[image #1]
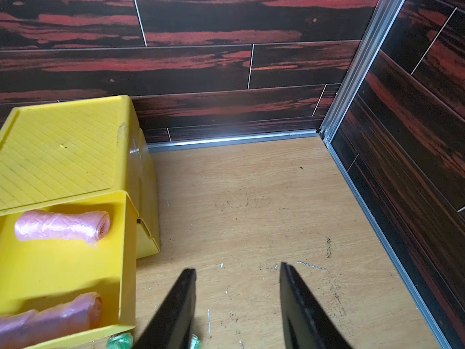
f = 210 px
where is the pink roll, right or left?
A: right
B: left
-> B
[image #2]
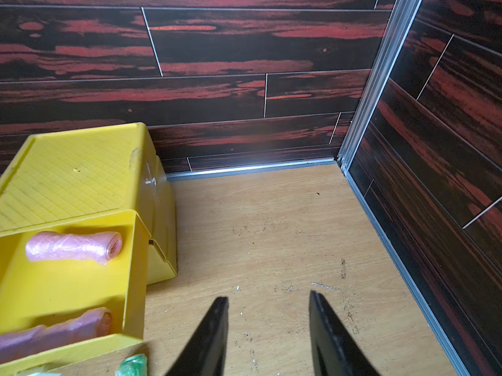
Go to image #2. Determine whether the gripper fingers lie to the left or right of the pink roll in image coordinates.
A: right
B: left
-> A
